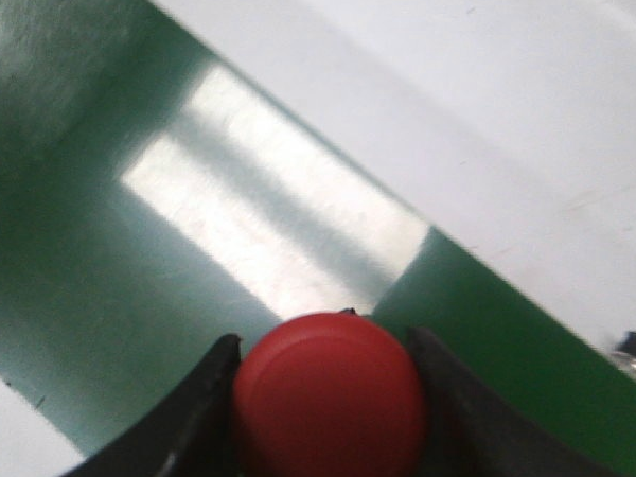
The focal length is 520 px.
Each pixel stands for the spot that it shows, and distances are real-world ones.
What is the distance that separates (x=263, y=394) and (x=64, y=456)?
0.222 meters

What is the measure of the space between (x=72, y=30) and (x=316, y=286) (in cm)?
15.1

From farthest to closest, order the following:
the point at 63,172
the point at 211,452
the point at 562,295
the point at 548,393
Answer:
the point at 562,295, the point at 63,172, the point at 548,393, the point at 211,452

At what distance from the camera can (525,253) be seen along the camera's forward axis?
27.4cm

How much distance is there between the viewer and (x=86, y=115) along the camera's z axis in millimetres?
217

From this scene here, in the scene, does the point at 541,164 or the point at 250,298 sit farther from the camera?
the point at 541,164

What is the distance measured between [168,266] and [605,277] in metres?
0.217

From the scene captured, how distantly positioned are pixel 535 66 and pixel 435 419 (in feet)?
0.849

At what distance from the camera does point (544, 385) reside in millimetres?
193

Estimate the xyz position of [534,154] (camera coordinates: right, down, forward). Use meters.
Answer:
(0.118, -0.046, 0.284)

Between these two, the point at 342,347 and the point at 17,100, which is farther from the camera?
the point at 17,100

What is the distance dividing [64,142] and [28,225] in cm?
3.6

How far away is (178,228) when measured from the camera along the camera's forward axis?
0.207 m

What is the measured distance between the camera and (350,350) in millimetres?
93

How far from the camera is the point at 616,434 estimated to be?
0.189 metres

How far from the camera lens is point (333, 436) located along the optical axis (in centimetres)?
8.9

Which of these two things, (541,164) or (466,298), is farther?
(541,164)

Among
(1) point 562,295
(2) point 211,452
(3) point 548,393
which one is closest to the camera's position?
(2) point 211,452

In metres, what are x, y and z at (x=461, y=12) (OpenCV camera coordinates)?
(0.082, -0.130, 0.299)

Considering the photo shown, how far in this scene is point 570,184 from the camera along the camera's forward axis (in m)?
0.280

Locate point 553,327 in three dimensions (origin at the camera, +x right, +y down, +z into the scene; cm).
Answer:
(8.8, 3.3, 19.5)

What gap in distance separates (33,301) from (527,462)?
0.632ft

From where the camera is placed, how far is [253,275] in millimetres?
203
